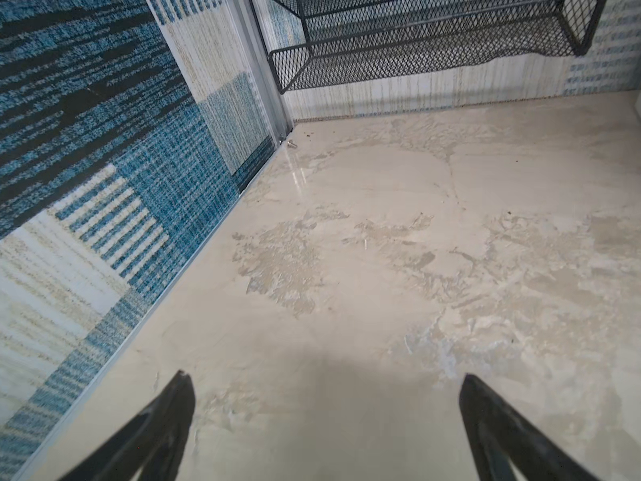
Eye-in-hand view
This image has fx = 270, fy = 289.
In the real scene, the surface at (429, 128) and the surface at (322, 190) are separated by 0.176m, point to point.
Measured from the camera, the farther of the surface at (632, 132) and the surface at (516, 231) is the surface at (632, 132).
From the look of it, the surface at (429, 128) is 0.364m from the camera.
